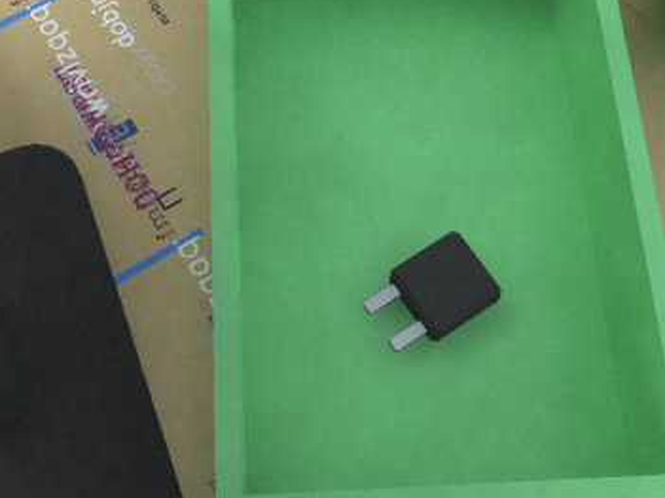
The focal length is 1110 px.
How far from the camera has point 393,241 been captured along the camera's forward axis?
56.7cm

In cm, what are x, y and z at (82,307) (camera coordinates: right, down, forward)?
(-12.2, 2.8, 54.1)

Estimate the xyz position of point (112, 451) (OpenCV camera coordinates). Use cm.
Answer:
(-10.1, 9.3, 52.0)

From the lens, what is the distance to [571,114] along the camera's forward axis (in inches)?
23.36

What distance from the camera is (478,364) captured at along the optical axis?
1.798 ft

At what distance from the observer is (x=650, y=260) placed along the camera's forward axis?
492 mm

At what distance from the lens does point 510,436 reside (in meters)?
0.537

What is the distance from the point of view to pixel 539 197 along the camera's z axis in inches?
22.77

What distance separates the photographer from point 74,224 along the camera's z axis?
555 mm

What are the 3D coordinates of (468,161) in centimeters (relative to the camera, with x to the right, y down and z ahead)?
(7.2, -4.6, 58.3)

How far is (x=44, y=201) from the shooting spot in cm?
55.9

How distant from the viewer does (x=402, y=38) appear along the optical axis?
0.607 m
